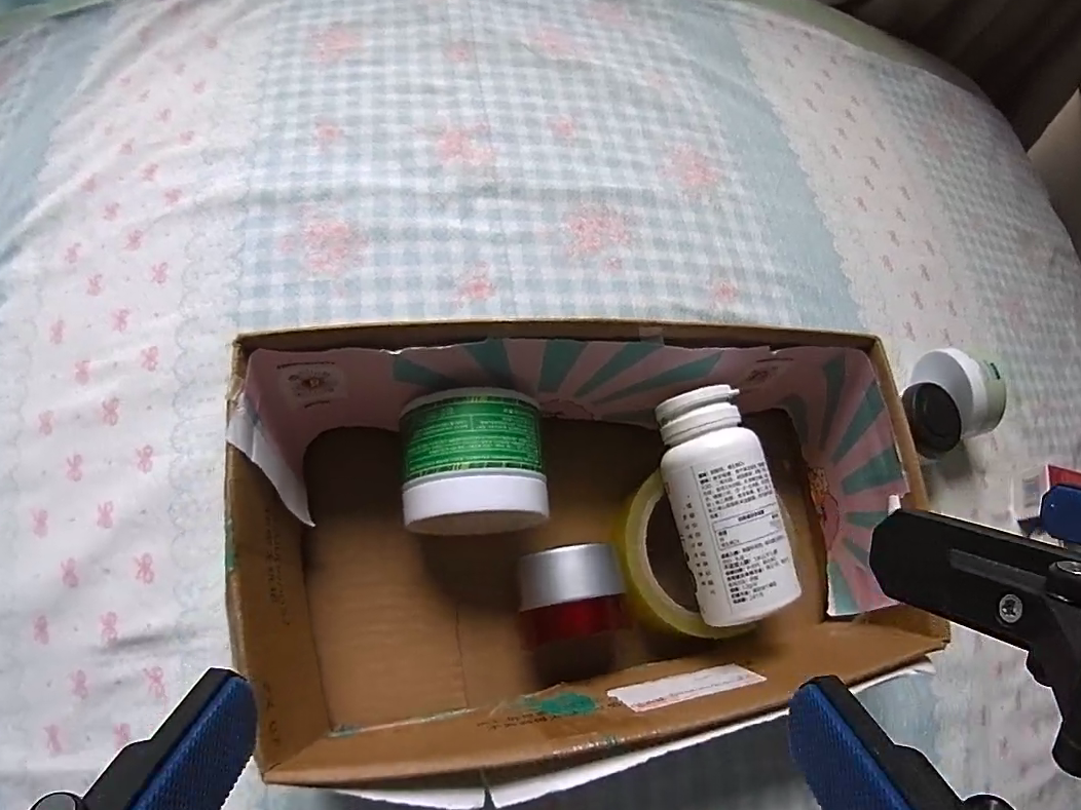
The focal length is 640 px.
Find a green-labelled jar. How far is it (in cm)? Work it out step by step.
Pixel: (472, 461)
Edges: (401, 468), (542, 455)
Apparent size = sqrt((542 - 401)**2 + (468 - 455)**2) = 142 px
True size ~ 6.3 cm
Distance from the camera = focal length * true size / apparent size = 640 * 6.3 / 142 = 28.4 cm
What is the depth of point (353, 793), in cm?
20.2
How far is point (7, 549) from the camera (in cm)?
27.1
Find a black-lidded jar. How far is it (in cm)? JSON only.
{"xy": [934, 407], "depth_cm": 36.1}
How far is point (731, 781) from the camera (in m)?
0.320
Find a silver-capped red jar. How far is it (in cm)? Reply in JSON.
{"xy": [572, 594], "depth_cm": 28.2}
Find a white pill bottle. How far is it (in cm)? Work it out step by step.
Pixel: (729, 512)
Edges: (693, 390), (759, 621)
Apparent size = sqrt((759 - 693)**2 + (621 - 390)**2) = 240 px
True size ~ 10.7 cm
Distance from the camera = focal length * true size / apparent size = 640 * 10.7 / 240 = 28.5 cm
